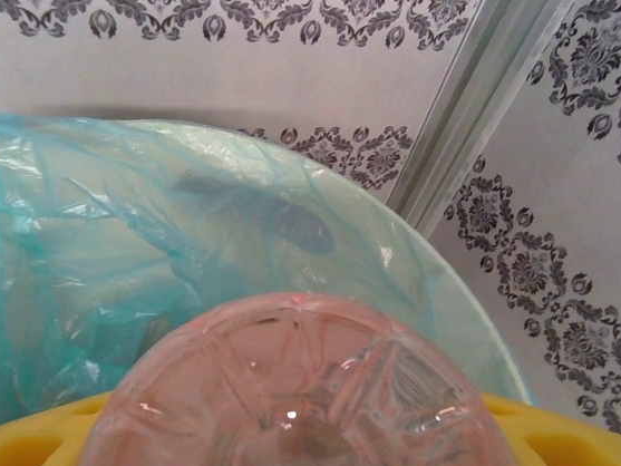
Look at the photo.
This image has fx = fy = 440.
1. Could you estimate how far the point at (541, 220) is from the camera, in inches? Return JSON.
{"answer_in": 12.1}
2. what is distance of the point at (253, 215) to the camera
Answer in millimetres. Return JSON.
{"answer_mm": 217}
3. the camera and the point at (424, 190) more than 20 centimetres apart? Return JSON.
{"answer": true}
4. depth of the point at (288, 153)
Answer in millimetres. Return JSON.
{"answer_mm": 205}
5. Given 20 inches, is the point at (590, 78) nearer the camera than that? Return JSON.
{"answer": true}
